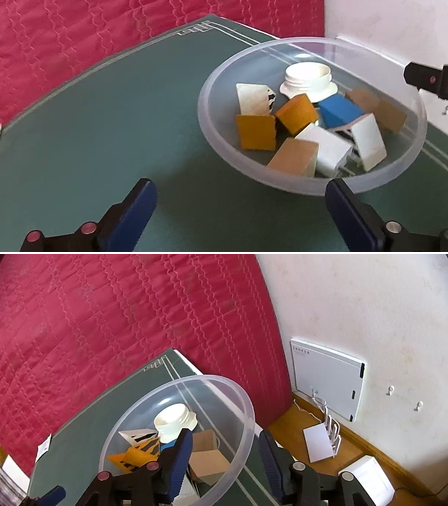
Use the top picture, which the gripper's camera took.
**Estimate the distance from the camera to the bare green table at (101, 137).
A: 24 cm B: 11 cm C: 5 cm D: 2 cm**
A

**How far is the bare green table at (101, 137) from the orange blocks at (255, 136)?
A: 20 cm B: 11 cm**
A

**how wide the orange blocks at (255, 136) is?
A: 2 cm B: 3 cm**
B

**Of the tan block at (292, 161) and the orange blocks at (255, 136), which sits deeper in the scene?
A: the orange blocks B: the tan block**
A

